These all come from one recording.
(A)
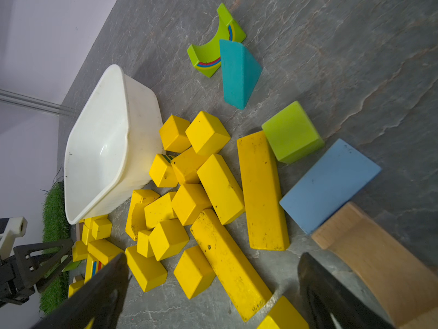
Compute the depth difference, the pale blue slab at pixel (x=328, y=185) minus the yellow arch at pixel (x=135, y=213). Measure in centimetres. Approx. -12.6 cm
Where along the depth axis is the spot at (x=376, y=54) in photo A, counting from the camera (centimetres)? Approx. 13.1 cm
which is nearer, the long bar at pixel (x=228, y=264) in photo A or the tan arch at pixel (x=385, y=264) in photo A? The tan arch
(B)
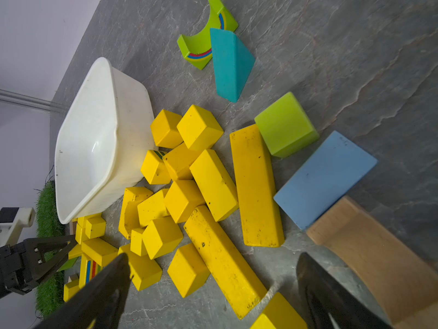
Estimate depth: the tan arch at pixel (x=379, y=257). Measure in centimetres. Approx. 10.9 cm
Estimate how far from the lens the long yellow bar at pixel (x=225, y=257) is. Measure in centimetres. Approx. 16.5 cm
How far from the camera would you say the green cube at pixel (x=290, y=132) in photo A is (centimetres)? Approx. 13.2 cm
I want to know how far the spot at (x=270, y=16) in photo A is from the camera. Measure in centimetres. Approx. 18.1 cm
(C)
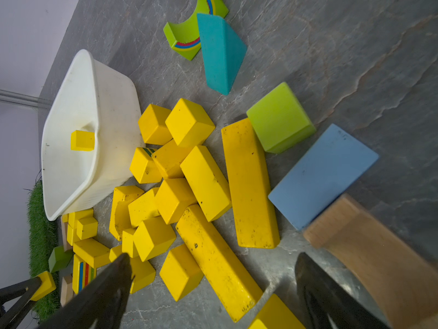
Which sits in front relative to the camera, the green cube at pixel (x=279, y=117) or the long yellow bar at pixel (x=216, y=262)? The green cube
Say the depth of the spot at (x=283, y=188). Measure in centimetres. Approx. 12.8 cm
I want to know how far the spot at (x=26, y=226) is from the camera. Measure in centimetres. Approx. 58.3 cm
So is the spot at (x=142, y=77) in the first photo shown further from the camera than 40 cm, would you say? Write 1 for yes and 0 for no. 0
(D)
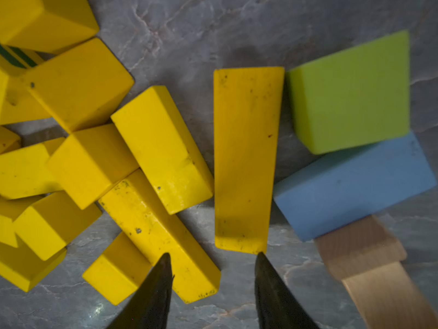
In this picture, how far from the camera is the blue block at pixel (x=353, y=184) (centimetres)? Approx. 8.6 cm
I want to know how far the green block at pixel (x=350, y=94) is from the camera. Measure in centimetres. Approx. 6.2 cm
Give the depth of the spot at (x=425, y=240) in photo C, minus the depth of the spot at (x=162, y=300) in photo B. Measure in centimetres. -13.2 cm
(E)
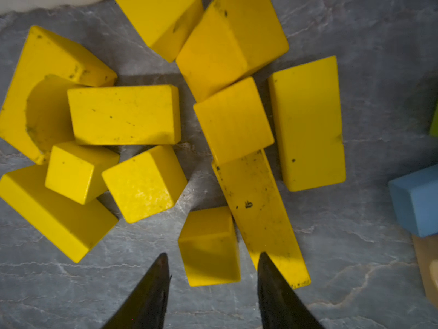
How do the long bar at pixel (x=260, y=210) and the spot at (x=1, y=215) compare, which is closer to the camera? The long bar at pixel (x=260, y=210)
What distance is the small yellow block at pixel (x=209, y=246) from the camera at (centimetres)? Approx. 10.0 cm
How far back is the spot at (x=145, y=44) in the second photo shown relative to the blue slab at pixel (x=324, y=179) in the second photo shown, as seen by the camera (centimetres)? Approx. 16.9 cm
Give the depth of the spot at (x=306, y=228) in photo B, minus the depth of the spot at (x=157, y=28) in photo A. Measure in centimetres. -17.8 cm
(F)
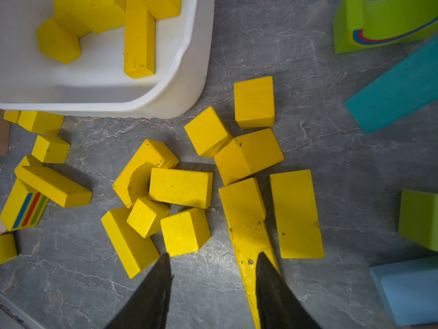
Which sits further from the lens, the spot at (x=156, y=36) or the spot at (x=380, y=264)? The spot at (x=156, y=36)
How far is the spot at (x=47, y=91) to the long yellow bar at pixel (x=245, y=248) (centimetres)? Approx. 27.7 cm
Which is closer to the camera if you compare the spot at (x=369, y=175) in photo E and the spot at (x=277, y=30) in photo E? The spot at (x=277, y=30) in photo E
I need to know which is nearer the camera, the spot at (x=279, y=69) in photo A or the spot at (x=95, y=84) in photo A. The spot at (x=279, y=69) in photo A
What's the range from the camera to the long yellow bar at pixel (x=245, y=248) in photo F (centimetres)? Approx. 15.2 cm
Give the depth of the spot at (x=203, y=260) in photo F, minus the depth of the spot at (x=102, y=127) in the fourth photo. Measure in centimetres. 7.9 cm
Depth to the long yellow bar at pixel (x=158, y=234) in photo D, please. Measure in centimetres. Approx. 11.4 cm
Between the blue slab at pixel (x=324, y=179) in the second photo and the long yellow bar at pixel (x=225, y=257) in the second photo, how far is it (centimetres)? Approx. 10.1 cm
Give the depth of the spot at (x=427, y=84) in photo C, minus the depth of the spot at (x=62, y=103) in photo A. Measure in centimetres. -58.2 cm
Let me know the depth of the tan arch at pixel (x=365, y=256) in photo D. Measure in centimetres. Approx. 8.0 cm
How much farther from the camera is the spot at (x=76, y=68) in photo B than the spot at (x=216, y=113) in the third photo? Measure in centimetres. 33.1 cm
